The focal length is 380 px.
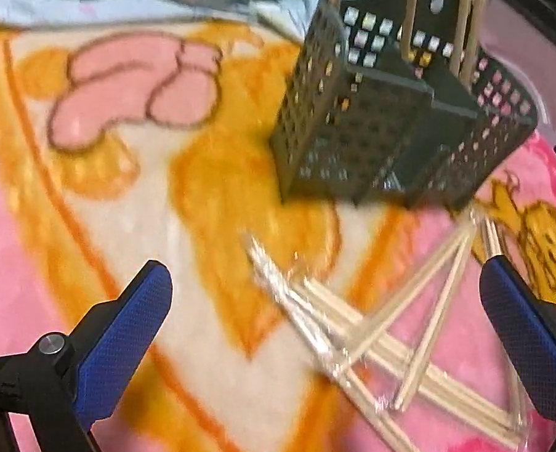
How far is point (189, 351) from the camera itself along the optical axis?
184mm

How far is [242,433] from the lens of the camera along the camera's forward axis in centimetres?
16.7

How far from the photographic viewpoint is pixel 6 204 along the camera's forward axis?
0.615ft

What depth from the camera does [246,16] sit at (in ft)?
1.268

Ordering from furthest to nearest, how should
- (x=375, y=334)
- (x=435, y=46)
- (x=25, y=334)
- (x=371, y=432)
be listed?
1. (x=435, y=46)
2. (x=375, y=334)
3. (x=371, y=432)
4. (x=25, y=334)

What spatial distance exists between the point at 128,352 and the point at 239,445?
105 millimetres

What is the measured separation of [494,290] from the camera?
9.9 centimetres

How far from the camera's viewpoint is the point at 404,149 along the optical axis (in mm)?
243

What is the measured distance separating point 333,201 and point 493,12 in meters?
0.688

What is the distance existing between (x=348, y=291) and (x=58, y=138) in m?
0.217

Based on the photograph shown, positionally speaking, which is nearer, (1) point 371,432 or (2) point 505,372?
(1) point 371,432

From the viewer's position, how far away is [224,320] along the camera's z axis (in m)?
0.199

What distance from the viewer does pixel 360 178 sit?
0.851ft

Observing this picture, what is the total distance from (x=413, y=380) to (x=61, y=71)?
33.9 centimetres

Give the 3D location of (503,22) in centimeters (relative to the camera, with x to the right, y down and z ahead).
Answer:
(46.4, -40.9, 59.9)

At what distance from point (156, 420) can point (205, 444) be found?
2.5 centimetres

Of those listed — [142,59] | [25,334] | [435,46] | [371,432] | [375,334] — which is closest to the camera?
[25,334]

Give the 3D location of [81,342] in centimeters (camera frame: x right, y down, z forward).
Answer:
(-4.6, 2.9, 7.8)

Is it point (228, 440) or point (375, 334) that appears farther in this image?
point (375, 334)

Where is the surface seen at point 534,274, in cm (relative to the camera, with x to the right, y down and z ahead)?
(23.8, 5.5, 29.7)

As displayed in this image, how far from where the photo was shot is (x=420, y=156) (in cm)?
25.3

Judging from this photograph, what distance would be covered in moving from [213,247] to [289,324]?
0.062m

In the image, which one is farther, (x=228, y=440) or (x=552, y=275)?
(x=552, y=275)
